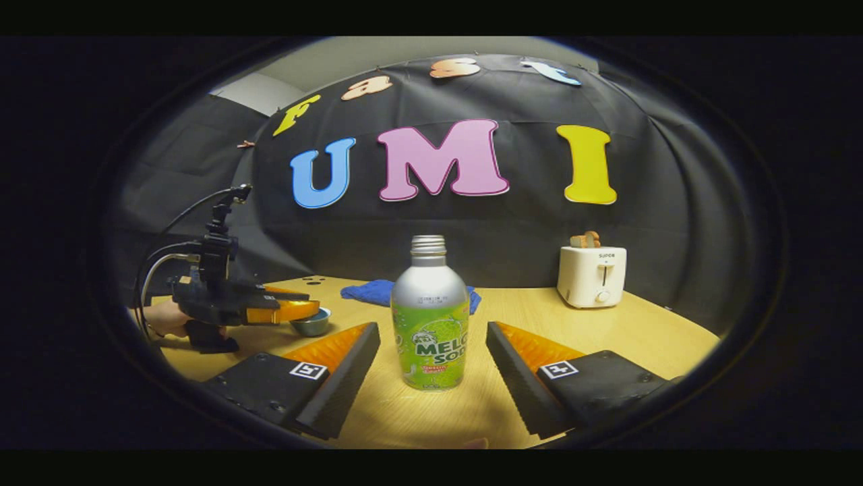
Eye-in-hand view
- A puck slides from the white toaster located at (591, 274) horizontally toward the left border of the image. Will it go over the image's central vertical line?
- Yes.
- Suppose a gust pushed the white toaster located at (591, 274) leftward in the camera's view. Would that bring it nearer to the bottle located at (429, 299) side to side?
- Yes.
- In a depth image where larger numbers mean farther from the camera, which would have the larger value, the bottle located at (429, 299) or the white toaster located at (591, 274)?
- The white toaster.
